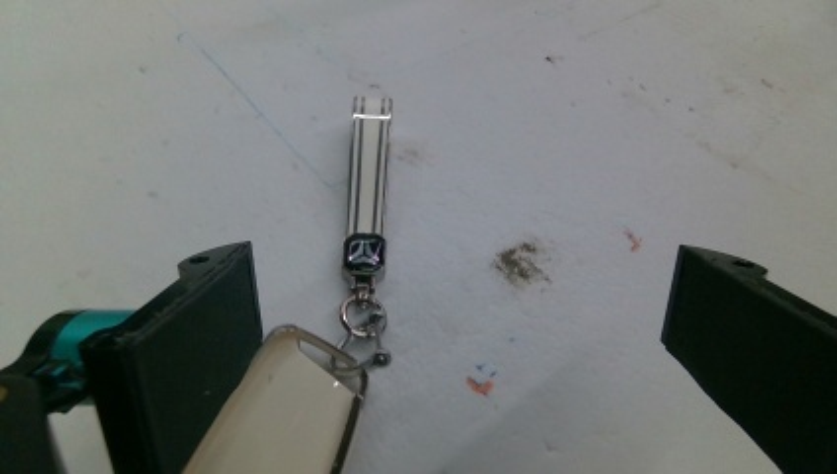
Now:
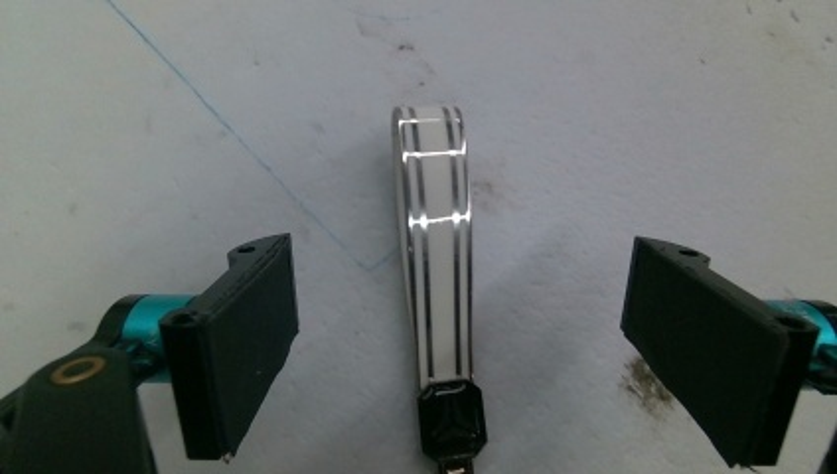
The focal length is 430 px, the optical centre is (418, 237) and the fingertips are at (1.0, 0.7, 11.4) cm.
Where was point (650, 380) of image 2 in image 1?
[514, 264]
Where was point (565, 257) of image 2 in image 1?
[462, 193]
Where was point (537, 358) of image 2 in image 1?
[433, 243]
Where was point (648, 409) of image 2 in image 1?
[510, 281]
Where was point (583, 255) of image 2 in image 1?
[474, 193]
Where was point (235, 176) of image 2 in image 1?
[238, 125]
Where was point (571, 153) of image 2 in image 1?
[473, 141]
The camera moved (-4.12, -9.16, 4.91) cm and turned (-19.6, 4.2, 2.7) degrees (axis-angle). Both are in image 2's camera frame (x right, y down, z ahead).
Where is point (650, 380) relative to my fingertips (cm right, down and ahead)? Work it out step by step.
Match in image 1: (514, 264)
Lens distortion: small
Without the rotation = (514, 264) rotated by (19.6, -4.2, -2.7) degrees = (482, 110)
Disparity in y = 110 − 380 = -270 px
Pixels from centre = 110 − 237 = -127 px
Depth = (focal length × move down − pixels from centre × move ahead) ÷ disparity = (430 × (-9.16) − (-127) × 4.91) ÷ (-270) = (-3938.8 − (-623.57)) ÷ (-270) = -3315.23 ÷ (-270) = 12.3 cm
Right of the camera = (x − centre x) × depth ÷ focal length = (650 − 418) × 12.3 ÷ 430 = 6.6 cm
Down from the camera = (y − centre y) × depth ÷ focal length = (380 − 237) × 12.3 ÷ 430 = 4.1 cm
Offset = (right, down, depth) − fingertips = (6.6, 4.1, 12.3) − (1.0, 0.7, 11.4) = (5.6, 3.4, 0.9) cm
Between the fingers? no
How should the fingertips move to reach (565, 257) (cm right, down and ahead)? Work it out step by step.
Match in image 1: (462, 193)
Lens distortion: small
Without the rotation = (462, 193) rotated by (19.6, -4.2, -2.7) degrees = (427, 32)
Disparity in y = 32 − 257 = -225 px
Pixels from centre = 32 − 237 = -205 px
Depth = (focal length × move down − pixels from centre × move ahead) ÷ disparity = (430 × (-9.16) − (-205) × 4.91) ÷ (-225) = (-3938.8 − (-1006.55)) ÷ (-225) = -2932.25 ÷ (-225) = 13.0 cm
Right of the camera = (x − centre x) × depth ÷ focal length = (565 − 418) × 13.0 ÷ 430 = 4.4 cm
Down from the camera = (y − centre y) × depth ÷ focal length = (257 − 237) × 13.0 ÷ 430 = 0.6 cm
Offset = (right, down, depth) − fingertips = (4.4, 0.6, 13.0) − (1.0, 0.7, 11.4) = (3.4, -0.1, 1.6) cm
Between the fingers? no
